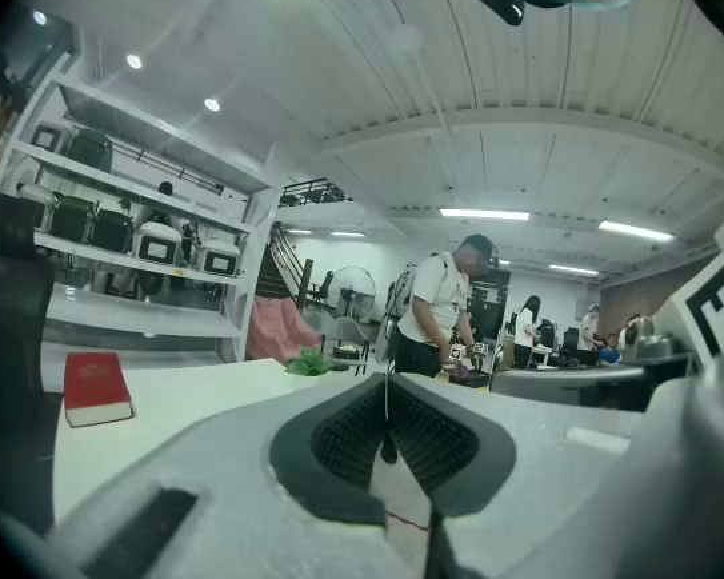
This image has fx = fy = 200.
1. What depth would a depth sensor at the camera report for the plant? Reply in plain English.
The camera is 0.69 meters from the plant.
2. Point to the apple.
I can't tell, because I don't see any apple.
